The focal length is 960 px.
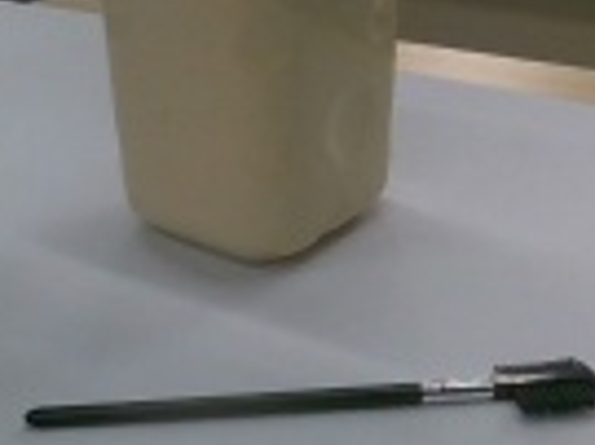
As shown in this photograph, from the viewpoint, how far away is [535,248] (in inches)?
14.02

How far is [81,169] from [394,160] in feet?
0.449

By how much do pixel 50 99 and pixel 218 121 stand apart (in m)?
0.220

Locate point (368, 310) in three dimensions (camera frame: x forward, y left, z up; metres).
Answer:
(0.323, -0.022, -0.029)

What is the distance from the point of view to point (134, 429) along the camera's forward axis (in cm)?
26.7

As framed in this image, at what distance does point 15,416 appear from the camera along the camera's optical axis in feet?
0.891

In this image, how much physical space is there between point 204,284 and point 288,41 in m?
0.089

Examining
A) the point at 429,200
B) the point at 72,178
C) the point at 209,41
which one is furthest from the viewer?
the point at 72,178

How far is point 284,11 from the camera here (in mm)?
301

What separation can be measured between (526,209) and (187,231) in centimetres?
12.9

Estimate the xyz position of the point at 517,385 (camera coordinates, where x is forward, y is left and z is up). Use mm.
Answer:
(280, -60, -46)

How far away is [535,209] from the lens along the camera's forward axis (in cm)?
38.3

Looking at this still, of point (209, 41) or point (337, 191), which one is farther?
point (337, 191)

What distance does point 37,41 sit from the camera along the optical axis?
1.969 feet

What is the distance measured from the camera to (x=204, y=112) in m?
0.322

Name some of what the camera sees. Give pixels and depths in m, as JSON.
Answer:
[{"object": "cup", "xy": [253, 72], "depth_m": 0.306}, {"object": "thin brush", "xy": [310, 398], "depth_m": 0.276}]

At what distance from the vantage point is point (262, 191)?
0.326 metres

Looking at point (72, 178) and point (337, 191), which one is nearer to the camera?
point (337, 191)
